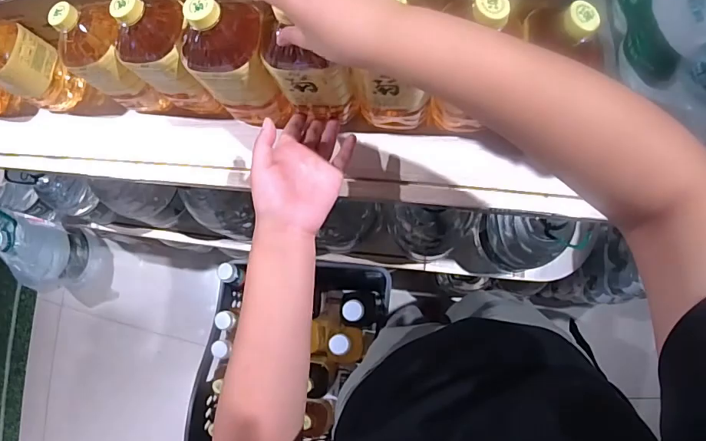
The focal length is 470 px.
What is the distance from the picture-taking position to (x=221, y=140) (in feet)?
1.888

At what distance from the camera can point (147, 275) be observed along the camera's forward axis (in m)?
1.561

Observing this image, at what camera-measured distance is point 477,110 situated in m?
0.288

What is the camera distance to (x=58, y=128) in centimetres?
60.2

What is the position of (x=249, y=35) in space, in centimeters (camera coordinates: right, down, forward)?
(-9.0, -17.2, 40.7)

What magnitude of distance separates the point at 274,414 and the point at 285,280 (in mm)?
125

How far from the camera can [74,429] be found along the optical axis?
1.489 meters

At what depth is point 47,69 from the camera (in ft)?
1.684

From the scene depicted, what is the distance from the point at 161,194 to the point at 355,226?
0.386 metres

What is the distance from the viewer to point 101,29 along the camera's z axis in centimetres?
42.1

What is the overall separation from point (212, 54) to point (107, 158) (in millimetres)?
293

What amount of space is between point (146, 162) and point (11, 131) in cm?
28.7

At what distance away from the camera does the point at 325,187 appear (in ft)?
1.507

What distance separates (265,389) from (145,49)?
1.139 ft

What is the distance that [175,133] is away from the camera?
58.5 cm

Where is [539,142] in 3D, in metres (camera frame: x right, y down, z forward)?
(0.116, -0.044, 0.270)

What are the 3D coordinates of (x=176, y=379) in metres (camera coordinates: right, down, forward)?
(-0.590, 0.569, 1.506)
